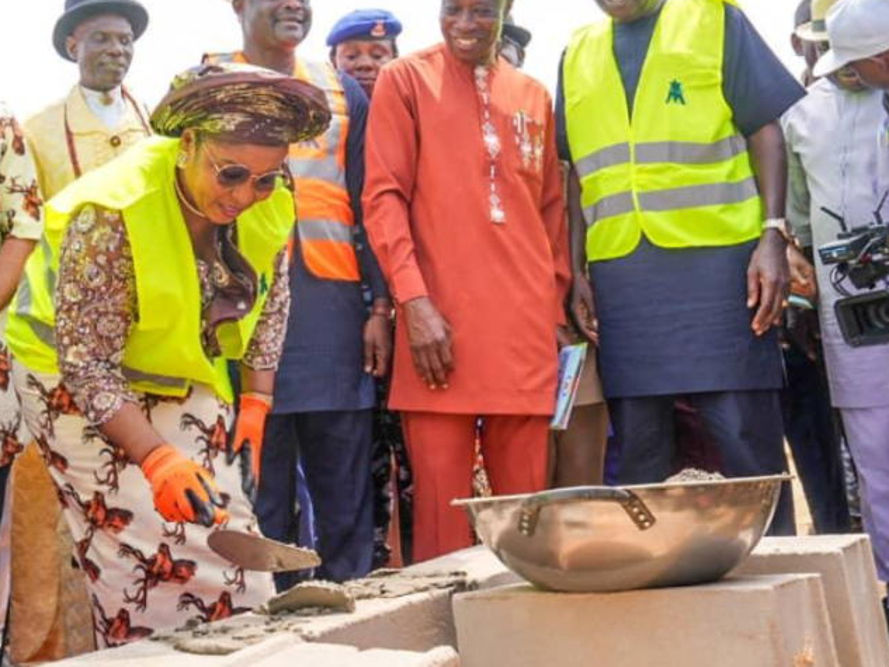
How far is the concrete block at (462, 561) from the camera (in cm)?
328.5
